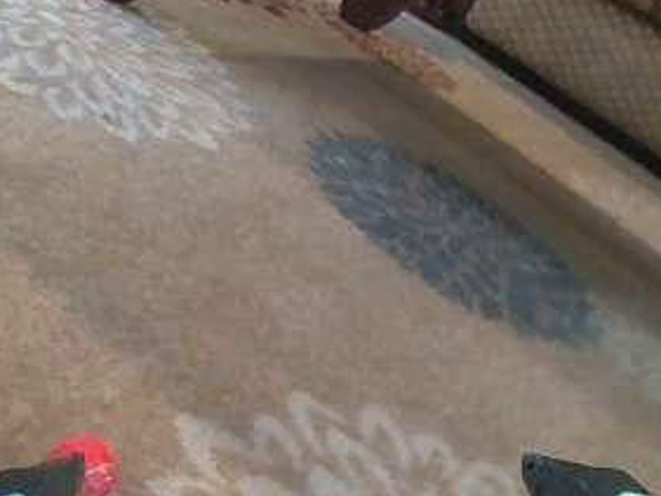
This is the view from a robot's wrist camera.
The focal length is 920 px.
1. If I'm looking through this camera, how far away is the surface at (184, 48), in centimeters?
105.9 cm
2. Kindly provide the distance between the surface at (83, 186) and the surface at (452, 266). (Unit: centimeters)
40.3 cm
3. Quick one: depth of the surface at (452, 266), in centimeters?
92.5 cm
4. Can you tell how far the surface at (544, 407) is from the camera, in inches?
30.0 in
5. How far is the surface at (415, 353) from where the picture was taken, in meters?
0.720 m
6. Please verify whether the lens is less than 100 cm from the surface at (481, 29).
No
